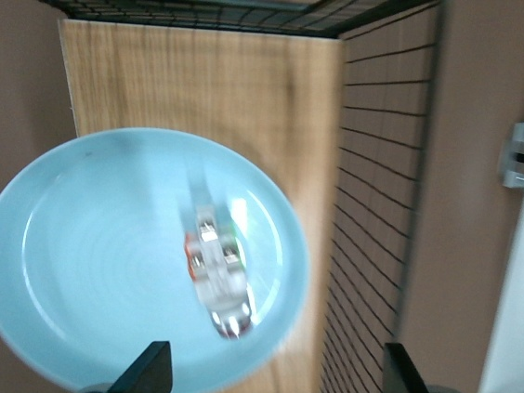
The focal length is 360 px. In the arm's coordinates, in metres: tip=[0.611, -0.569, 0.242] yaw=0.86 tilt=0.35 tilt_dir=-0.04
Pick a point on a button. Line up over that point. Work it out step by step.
Button: pixel (219, 269)
Going straight down, the gripper lands at: (258, 284)
Offset right in the image: about -0.023 m
Offset up in the image: about 0.016 m
Image right, in the arm's axes = (cos(yaw), sin(yaw)) = (cos(0.86), sin(0.86)) = (0.652, 0.758)
Image up, in the arm's axes = (-sin(yaw), cos(yaw)) = (-0.758, 0.652)
Move = offset right * image right + offset up * image up = -0.023 * (0.652, 0.758) + 0.016 * (-0.758, 0.652) = (-0.027, -0.007) m
Target = tip + move = (0.611, -0.569) + (-0.027, -0.007) = (0.584, -0.576) m
Length of the move = sqrt((-0.027)^2 + (-0.007)^2) = 0.028 m
Lined up before the move (within 0.02 m)? 0.028 >= 0.02, so no
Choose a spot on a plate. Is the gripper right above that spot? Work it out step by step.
Plate: pixel (84, 279)
Going straight down, the gripper lands at: (258, 284)
Offset right in the image: about -0.102 m
Offset up in the image: about 0.015 m
Image right, in the arm's axes = (cos(yaw), sin(yaw)) = (cos(0.86), sin(0.86)) = (0.652, 0.758)
Image up, in the arm's axes = (-sin(yaw), cos(yaw)) = (-0.758, 0.652)
Move = offset right * image right + offset up * image up = -0.102 * (0.652, 0.758) + 0.015 * (-0.758, 0.652) = (-0.078, -0.068) m
Target = tip + move = (0.611, -0.569) + (-0.078, -0.068) = (0.533, -0.637) m
Length of the move = sqrt((-0.078)^2 + (-0.068)^2) = 0.103 m
Lined up (within 0.02 m)? 0.103 >= 0.02, so no
